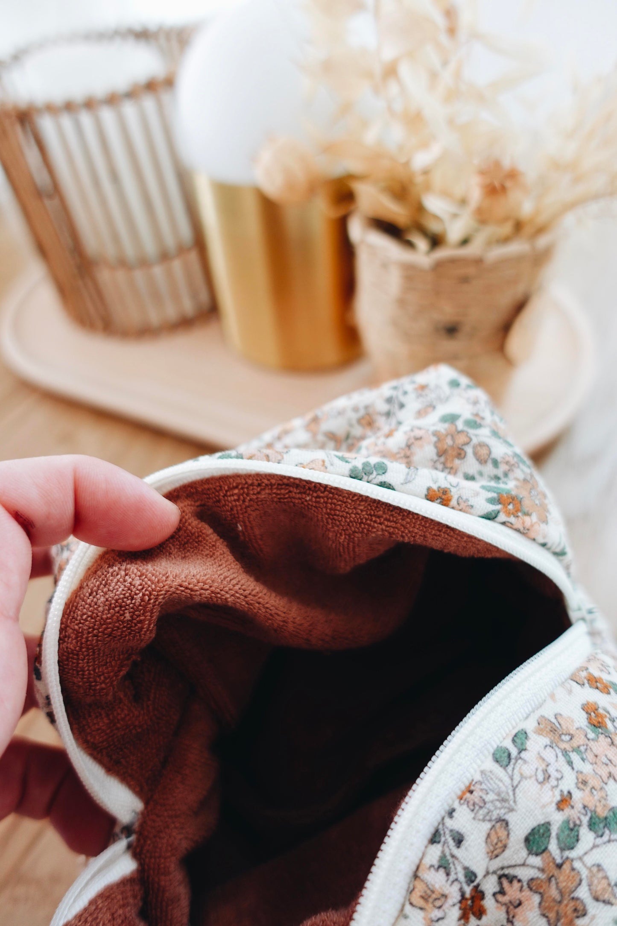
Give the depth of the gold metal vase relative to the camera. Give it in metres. 0.380 m
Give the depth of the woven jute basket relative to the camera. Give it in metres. 0.317 m
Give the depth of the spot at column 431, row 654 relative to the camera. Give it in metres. 0.279 m
